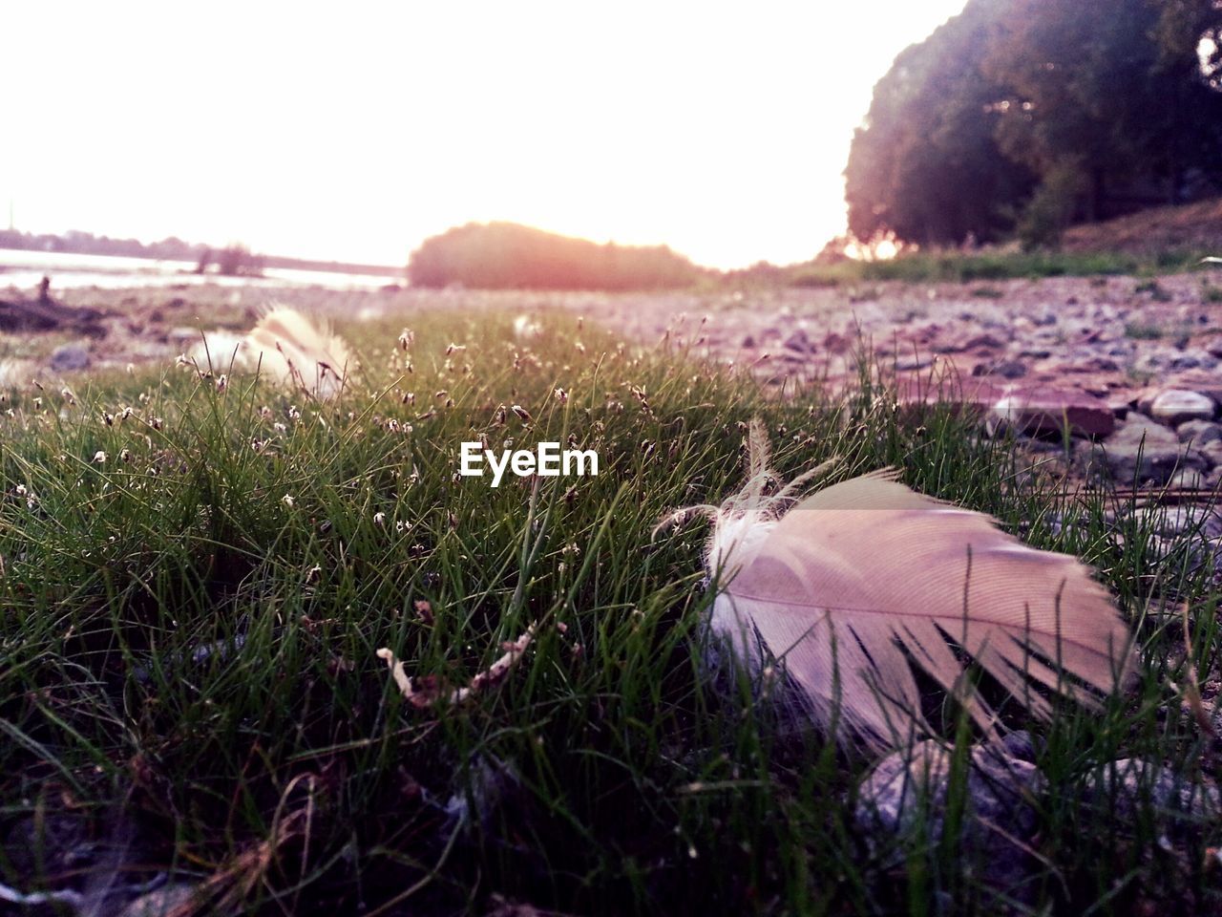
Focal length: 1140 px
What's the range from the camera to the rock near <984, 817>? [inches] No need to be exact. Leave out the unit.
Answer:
9
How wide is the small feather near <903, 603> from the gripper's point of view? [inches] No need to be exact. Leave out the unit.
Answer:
2
